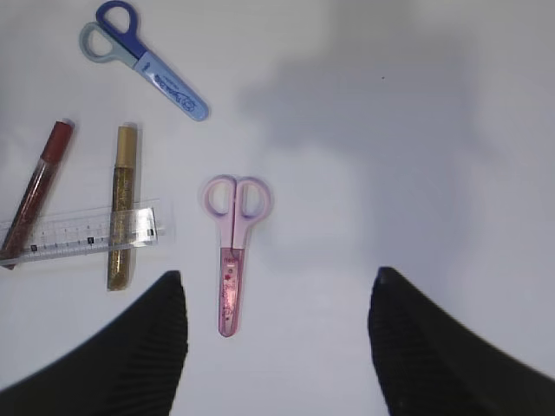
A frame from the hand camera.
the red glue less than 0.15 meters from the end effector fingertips No.
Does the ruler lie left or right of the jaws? left
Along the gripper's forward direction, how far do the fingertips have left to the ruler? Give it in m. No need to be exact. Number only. 0.20
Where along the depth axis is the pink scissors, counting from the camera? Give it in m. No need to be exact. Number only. 0.33
